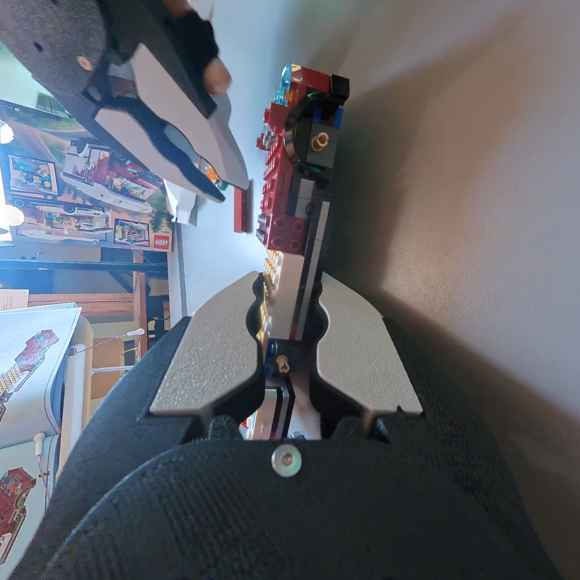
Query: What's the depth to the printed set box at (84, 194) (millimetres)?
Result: 468 millimetres.
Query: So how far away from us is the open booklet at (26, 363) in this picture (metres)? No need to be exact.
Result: 0.33 metres.
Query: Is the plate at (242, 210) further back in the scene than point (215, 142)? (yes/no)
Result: Yes.
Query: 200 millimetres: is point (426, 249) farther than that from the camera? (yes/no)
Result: No.
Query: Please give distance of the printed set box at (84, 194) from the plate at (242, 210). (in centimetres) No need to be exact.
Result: 43 centimetres.
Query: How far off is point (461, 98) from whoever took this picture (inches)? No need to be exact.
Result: 4 inches.
